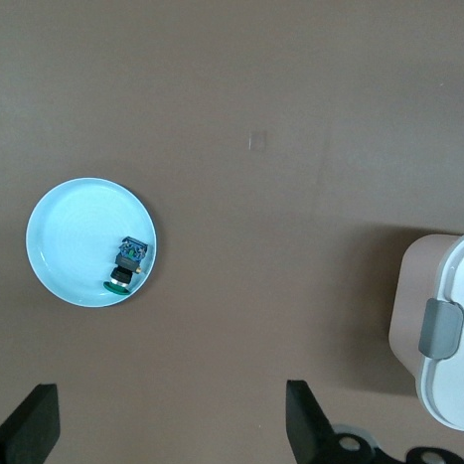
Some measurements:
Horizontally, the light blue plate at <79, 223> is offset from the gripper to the left.
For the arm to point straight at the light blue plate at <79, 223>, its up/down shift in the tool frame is 6 cm up.
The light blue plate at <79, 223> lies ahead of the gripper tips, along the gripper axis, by 39 cm.
